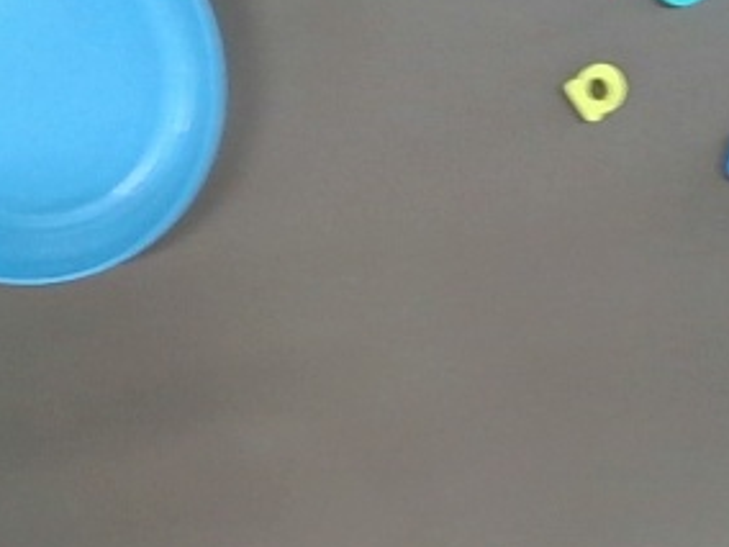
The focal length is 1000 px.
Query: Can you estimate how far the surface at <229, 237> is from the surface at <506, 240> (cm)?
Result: Around 14.3 cm
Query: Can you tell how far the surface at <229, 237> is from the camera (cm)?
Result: Around 50.9 cm
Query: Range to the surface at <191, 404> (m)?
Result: Around 0.536 m
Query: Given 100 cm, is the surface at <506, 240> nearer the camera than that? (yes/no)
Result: Yes
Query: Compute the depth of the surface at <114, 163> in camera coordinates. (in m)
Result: Around 0.488 m
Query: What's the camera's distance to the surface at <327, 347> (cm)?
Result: Around 53.1 cm
